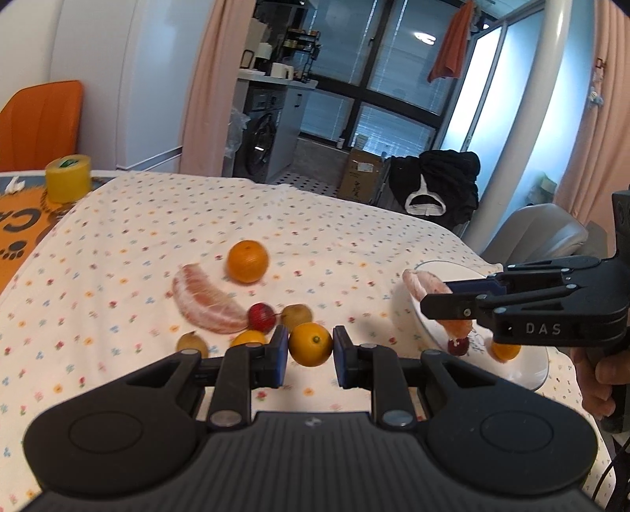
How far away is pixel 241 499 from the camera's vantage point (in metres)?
0.037

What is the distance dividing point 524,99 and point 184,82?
1.438m

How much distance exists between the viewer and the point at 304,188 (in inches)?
100.10

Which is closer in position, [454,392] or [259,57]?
[454,392]

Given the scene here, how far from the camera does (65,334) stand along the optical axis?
0.556 ft

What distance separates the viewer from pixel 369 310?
0.998 feet

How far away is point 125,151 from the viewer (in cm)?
73.9

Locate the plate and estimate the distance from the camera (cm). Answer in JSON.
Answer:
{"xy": [527, 378], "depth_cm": 24.4}

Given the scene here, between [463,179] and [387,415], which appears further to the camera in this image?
[463,179]

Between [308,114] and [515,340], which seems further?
[308,114]

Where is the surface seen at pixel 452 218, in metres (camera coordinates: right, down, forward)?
(0.611, -0.197, 1.172)

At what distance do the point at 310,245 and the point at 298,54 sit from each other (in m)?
2.727

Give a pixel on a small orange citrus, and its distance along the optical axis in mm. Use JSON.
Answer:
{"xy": [310, 344], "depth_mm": 136}

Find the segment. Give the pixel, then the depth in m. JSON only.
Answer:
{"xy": [423, 281], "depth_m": 0.213}

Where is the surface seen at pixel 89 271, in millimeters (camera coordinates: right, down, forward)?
(-213, 8, 221)

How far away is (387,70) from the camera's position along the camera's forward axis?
2237mm

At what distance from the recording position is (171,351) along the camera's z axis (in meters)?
0.201

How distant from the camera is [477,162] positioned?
118.5 centimetres

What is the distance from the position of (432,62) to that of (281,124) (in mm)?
1580

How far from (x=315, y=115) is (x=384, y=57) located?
2.973ft
